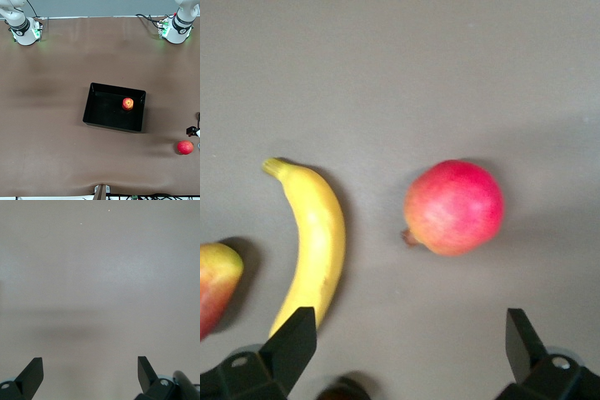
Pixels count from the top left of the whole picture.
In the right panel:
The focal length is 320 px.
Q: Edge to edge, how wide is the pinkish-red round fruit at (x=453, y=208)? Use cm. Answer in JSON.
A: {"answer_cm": 7.7}
